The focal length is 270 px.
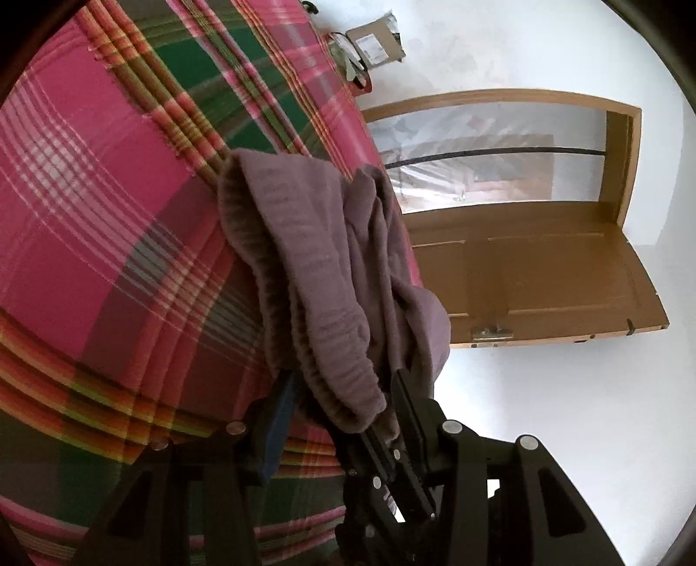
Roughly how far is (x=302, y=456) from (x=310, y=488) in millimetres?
41

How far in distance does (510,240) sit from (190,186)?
5.130ft

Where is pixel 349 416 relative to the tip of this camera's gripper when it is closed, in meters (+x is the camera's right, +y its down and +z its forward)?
(0.002, 0.025, 0.005)

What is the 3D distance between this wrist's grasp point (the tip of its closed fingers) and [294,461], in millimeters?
114

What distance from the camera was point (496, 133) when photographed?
112.3cm

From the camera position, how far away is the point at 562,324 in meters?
0.861

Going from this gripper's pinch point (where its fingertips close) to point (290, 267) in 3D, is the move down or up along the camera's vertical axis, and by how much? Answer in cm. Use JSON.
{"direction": "up", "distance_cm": 5.3}

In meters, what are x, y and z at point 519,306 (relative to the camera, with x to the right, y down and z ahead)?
(0.775, 0.005, 1.012)

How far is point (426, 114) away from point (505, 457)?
160.9 centimetres

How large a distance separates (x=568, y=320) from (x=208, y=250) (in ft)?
4.179

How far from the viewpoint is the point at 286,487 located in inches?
6.79

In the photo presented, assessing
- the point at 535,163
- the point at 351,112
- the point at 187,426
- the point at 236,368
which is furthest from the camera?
the point at 535,163

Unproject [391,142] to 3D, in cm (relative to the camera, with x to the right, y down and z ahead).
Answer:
(27.6, -98.5, 138.3)

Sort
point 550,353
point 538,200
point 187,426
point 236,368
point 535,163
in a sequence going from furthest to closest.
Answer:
point 538,200 → point 535,163 → point 550,353 → point 236,368 → point 187,426

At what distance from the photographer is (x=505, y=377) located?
1.102 metres

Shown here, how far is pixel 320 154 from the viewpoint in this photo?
0.240 meters

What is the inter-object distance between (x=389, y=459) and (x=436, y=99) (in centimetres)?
130.6

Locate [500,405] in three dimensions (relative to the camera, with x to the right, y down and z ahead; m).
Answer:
(0.730, 0.473, 1.043)

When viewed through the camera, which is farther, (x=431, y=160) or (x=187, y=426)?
(x=431, y=160)

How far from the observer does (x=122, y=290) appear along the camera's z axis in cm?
8.8

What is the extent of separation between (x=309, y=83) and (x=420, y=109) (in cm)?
104.1

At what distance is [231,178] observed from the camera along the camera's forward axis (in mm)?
125

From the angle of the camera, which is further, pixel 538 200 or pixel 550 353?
pixel 538 200

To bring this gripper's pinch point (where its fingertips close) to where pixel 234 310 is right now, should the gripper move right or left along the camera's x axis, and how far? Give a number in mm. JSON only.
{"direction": "left", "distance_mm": 66}

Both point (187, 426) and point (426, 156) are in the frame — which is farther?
point (426, 156)

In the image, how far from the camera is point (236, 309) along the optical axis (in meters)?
0.150

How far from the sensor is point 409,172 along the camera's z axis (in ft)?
5.050
